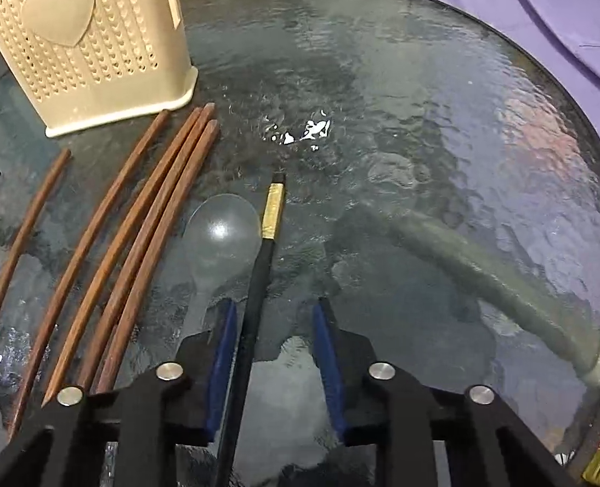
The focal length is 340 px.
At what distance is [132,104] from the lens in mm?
209

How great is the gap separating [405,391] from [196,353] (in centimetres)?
5.6

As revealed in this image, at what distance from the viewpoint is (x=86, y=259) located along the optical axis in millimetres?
151

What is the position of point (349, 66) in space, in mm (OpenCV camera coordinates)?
(42, -142, 245)

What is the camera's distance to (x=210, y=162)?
18.6 cm

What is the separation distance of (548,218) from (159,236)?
0.702 feet

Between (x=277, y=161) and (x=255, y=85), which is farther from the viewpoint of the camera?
(x=255, y=85)

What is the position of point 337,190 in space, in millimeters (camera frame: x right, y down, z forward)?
(20, -27, 172)

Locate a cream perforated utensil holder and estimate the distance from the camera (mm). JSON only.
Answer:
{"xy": [87, 37], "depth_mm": 153}

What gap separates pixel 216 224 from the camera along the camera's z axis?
16.1 centimetres

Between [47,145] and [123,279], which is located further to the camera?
[47,145]

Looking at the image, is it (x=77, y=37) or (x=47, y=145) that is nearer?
(x=77, y=37)

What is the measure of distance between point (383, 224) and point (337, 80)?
0.133m

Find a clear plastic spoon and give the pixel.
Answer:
(219, 245)

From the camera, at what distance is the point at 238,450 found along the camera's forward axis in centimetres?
10.6

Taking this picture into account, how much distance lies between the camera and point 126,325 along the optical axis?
12.8 cm

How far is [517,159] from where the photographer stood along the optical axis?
185 mm

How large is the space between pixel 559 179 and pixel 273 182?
0.627 feet

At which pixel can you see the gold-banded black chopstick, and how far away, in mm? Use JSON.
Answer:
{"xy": [257, 284], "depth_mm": 140}

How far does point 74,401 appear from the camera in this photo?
0.199 ft
